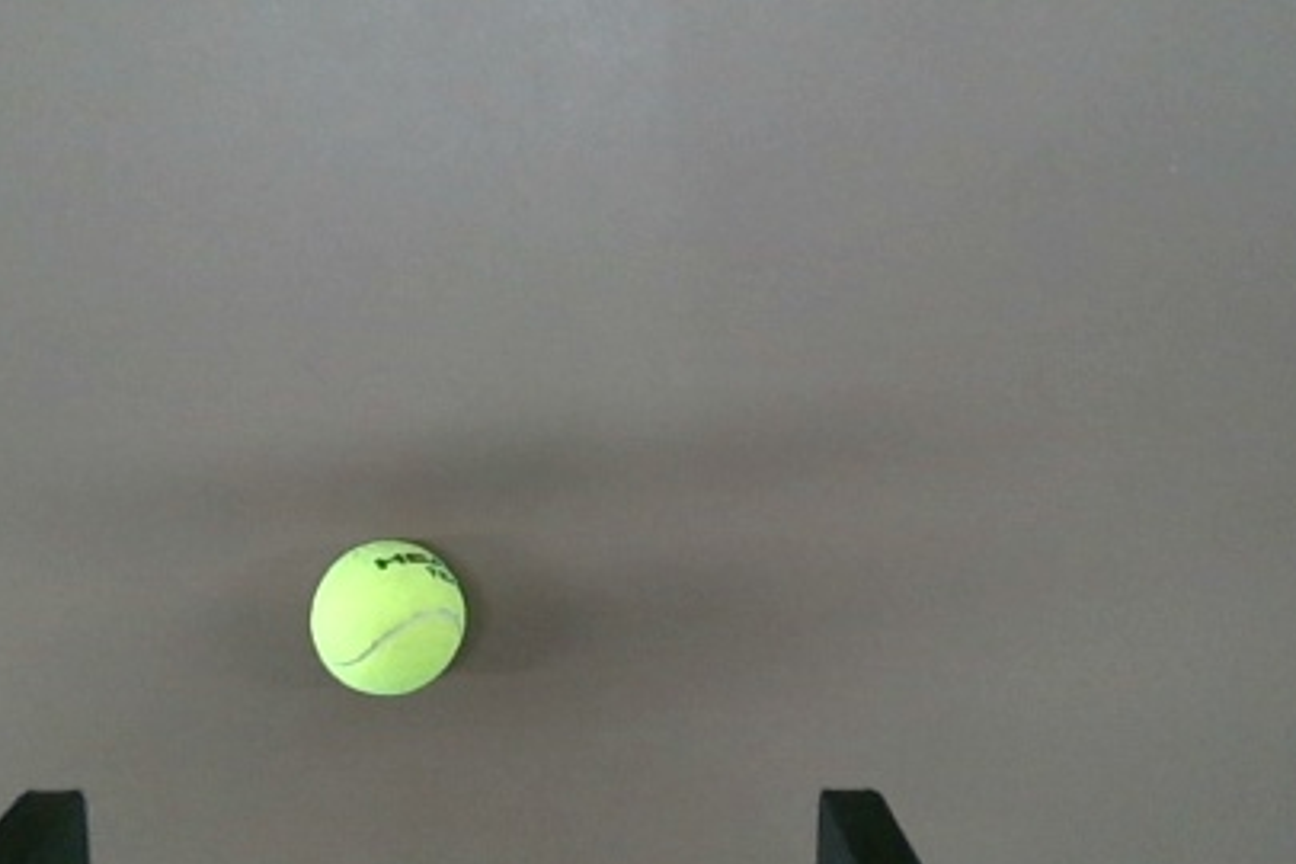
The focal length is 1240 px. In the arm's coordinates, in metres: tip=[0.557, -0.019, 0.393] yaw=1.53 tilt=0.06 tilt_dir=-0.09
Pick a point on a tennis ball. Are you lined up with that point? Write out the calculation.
Tennis ball: at (385, 609)
Spot straight below the gripper: (515, 347)
Error right in the picture ≈ -0.058 m
Error up in the picture ≈ -0.107 m
Picture right, in the arm's axes = (cos(yaw), sin(yaw)) = (cos(1.53), sin(1.53)) = (0.041, 0.999)
Picture up, in the arm's axes = (-sin(yaw), cos(yaw)) = (-0.999, 0.041)
Move = error right · picture right + error up · picture up = -0.058 · (0.041, 0.999) + (-0.107) · (-0.999, 0.041) = (0.105, -0.062) m
New position = tip + move = (0.557, -0.019) + (0.105, -0.062) = (0.662, -0.081) m
Distance to move = √(0.105² + (-0.062)²) = 0.122 m
Lined up (within 0.02 m)? 0.122 ≥ 0.02, so no
